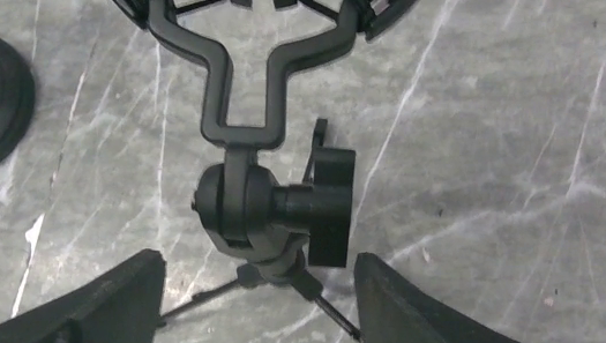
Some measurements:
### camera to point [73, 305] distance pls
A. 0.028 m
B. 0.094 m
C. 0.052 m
B

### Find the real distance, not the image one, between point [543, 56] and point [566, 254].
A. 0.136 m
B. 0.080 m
A

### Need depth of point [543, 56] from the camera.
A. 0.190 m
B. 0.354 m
B

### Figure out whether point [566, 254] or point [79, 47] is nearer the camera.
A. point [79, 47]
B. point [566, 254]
B

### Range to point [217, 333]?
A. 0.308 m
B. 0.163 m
A

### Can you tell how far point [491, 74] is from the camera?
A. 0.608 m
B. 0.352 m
B

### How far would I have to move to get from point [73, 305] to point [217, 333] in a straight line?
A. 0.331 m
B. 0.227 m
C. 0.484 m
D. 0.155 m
B

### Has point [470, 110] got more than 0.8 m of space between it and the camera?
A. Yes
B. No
B

